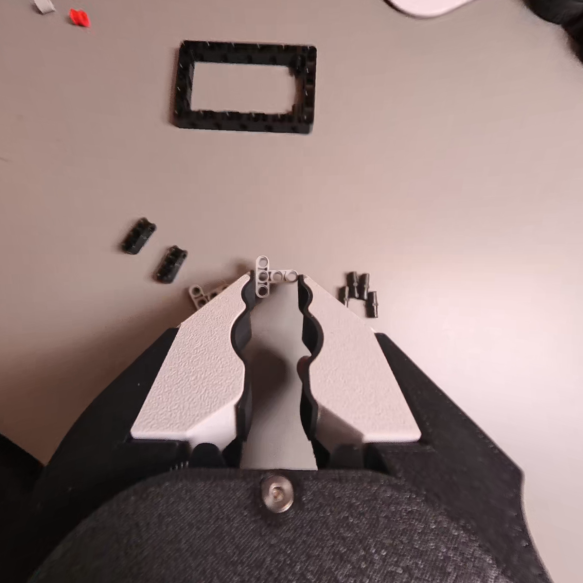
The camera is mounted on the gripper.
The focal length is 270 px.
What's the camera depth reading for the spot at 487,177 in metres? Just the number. 0.184
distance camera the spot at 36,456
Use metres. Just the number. 0.147
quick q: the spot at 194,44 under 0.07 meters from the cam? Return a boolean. False
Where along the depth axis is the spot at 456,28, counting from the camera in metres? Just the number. 0.198
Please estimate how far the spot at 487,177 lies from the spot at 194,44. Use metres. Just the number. 0.206
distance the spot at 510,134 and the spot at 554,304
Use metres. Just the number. 0.112
